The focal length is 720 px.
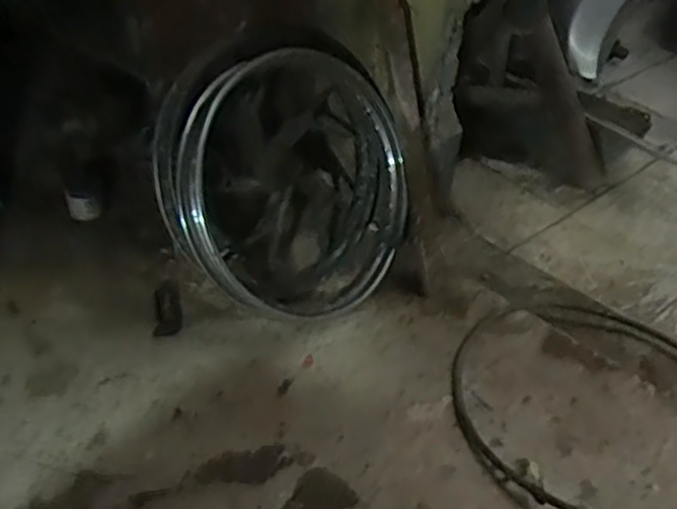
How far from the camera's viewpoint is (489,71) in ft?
5.065

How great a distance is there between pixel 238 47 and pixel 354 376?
544mm

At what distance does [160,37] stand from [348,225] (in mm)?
517

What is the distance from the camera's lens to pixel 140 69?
3.564 ft

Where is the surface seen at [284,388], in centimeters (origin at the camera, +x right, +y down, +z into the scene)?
(-8.3, 20.7, 111.1)

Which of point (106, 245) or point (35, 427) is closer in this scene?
point (35, 427)

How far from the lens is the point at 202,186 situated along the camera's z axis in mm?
1116

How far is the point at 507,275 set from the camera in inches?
55.87

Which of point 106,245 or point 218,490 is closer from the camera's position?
point 218,490

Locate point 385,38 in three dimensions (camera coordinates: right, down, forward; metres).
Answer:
(0.067, -0.309, 1.033)

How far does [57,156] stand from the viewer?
1.398m

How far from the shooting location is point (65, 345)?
1.152 meters

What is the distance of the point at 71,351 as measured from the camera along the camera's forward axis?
44.99 inches

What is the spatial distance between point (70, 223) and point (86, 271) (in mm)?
121

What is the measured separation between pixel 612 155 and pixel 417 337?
31.35 inches

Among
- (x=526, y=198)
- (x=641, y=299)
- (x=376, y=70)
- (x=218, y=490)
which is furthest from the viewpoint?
(x=526, y=198)

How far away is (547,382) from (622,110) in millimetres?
999

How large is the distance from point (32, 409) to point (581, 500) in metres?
0.801

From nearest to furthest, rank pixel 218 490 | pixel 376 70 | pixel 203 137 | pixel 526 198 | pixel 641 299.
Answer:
1. pixel 218 490
2. pixel 203 137
3. pixel 376 70
4. pixel 641 299
5. pixel 526 198

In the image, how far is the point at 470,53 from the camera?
1.492 meters

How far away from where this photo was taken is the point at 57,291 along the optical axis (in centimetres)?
124.2

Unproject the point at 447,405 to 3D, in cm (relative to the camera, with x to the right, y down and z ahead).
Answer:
(16.8, 23.3, 111.6)

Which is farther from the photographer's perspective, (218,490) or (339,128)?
(339,128)
